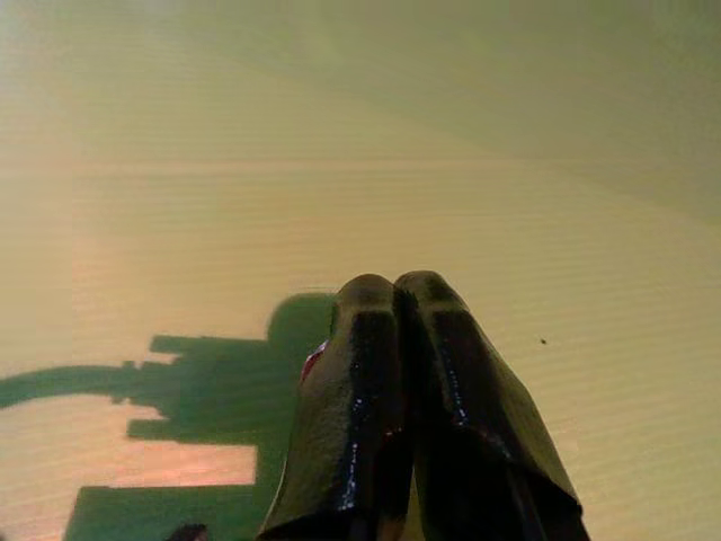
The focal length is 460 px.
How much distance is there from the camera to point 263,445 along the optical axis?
0.353ft

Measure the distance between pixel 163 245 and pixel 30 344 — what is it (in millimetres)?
42

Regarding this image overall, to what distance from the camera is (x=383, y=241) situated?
0.508 ft

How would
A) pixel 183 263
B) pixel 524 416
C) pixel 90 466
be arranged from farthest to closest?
pixel 183 263 → pixel 90 466 → pixel 524 416

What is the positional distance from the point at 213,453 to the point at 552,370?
0.098 metres

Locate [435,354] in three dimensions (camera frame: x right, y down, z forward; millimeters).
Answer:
(11, 13, 66)

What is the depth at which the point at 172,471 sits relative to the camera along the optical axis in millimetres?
101

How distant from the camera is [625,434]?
12.8 cm

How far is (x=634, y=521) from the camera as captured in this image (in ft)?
0.371

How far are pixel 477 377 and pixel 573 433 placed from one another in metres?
0.082

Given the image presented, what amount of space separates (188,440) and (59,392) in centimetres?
3.2

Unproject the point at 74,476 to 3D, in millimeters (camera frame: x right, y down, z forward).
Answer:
(-60, 45, 96)

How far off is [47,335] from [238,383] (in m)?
0.048

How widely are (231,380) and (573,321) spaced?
0.110m

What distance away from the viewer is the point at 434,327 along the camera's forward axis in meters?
0.070

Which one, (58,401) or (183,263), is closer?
(58,401)

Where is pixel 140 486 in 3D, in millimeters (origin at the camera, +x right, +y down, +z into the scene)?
(-47, 48, 98)

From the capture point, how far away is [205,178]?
0.157 m

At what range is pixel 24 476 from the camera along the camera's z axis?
9.5cm

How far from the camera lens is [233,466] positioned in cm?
10.4

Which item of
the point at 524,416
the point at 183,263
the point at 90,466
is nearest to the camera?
the point at 524,416

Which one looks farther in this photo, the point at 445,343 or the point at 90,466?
the point at 90,466

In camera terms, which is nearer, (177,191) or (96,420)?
(96,420)
